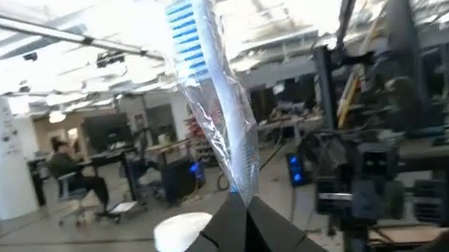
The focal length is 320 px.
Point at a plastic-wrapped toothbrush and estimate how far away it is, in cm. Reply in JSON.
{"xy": [213, 90], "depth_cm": 10.3}
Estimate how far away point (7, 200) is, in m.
4.401
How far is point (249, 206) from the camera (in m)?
0.097
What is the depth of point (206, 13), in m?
0.100
